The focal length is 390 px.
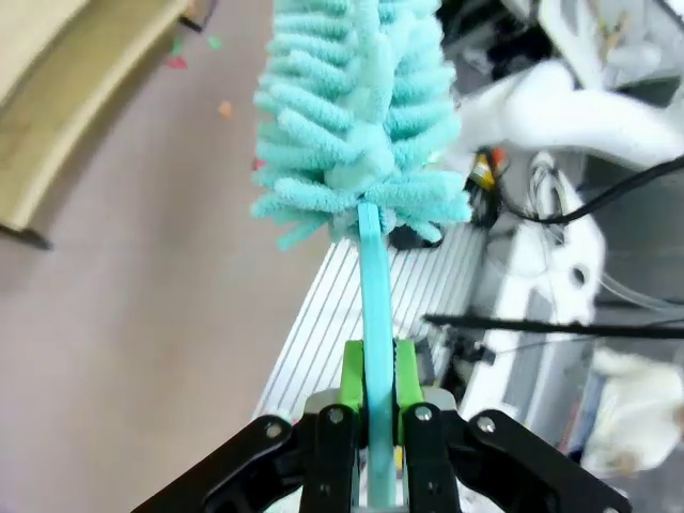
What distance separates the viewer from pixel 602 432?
4.130ft

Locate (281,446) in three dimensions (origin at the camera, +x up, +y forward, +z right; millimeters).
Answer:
(-49, 95, -16)

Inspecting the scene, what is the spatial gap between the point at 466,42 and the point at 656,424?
202.9 cm

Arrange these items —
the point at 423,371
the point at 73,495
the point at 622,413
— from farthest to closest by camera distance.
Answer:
the point at 622,413 → the point at 423,371 → the point at 73,495

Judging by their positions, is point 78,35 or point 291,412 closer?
point 78,35

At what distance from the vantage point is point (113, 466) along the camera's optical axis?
0.433 m

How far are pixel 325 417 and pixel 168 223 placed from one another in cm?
47.4

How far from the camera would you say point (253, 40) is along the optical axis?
22.37 inches

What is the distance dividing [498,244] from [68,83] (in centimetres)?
103.7

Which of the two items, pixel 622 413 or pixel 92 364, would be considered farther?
pixel 622 413

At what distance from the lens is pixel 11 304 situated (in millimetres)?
375

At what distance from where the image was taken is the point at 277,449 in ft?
0.309

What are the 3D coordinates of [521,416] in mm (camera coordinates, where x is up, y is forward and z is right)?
(-442, 973, 512)

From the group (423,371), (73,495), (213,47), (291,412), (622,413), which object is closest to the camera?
(73,495)

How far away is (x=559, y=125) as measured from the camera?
0.586 m

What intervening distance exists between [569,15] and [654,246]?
5.473 ft

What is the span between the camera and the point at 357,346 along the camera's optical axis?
13.5cm

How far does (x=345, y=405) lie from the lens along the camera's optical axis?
11.0 cm

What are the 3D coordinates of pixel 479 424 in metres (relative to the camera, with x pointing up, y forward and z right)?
(-0.046, 0.098, 0.039)

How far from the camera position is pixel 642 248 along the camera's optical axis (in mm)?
2188

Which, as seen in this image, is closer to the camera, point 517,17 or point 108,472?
point 108,472

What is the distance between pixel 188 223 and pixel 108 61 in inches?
10.16

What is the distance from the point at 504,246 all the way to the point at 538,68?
508mm
